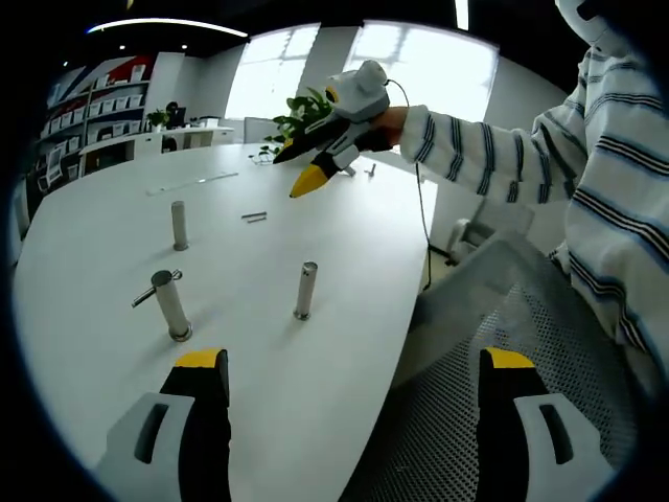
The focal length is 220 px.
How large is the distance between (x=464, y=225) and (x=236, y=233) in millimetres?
1386

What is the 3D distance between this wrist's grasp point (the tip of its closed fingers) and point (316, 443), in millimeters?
81

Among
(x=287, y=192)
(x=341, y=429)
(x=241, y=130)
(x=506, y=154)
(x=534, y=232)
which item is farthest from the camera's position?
(x=241, y=130)

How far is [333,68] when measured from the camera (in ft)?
6.782

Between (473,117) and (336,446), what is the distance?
8.725ft

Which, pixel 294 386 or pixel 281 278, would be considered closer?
pixel 294 386

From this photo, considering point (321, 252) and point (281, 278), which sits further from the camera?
point (321, 252)

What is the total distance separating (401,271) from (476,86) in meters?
2.569

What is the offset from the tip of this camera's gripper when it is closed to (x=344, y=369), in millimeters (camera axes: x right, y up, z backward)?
(-8, -43, -65)

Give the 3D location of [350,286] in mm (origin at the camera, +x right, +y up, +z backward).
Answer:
(2, -39, -286)

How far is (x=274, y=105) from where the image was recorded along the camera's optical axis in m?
2.669

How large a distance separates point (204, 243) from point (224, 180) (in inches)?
12.85

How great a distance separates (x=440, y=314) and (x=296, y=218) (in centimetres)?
30.6

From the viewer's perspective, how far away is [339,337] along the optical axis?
0.211 metres

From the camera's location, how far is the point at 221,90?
9.443 ft

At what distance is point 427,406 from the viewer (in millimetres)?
164

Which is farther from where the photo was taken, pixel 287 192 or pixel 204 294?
pixel 287 192

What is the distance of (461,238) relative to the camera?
4.871 ft

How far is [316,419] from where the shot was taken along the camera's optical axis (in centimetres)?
13.4

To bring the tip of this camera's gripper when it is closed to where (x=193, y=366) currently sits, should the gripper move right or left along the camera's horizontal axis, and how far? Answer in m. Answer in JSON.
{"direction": "left", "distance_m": 0.071}

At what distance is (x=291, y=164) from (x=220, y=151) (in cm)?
40.6

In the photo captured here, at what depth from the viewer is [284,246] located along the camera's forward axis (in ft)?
1.056

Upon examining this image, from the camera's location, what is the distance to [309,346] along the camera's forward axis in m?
0.192

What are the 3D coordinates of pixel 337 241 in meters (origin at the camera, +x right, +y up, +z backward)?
(-0.021, 0.026, -0.379)

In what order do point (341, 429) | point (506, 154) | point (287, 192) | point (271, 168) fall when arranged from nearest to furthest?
point (341, 429) → point (506, 154) → point (287, 192) → point (271, 168)

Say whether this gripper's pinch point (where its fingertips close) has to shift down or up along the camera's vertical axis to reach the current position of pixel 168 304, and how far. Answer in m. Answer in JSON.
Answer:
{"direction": "up", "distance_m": 0.021}

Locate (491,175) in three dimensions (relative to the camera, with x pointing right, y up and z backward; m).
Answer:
(0.195, 0.111, -0.244)
